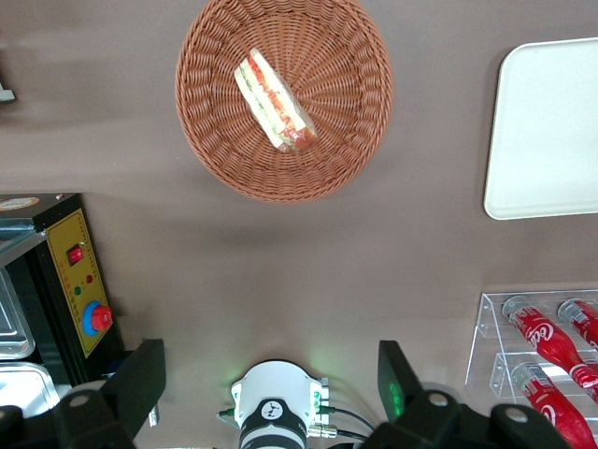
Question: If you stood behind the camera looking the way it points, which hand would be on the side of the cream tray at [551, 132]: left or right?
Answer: Right.

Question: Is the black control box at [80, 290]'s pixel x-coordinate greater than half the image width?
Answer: No.

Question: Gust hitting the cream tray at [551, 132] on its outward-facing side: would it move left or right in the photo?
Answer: Left.

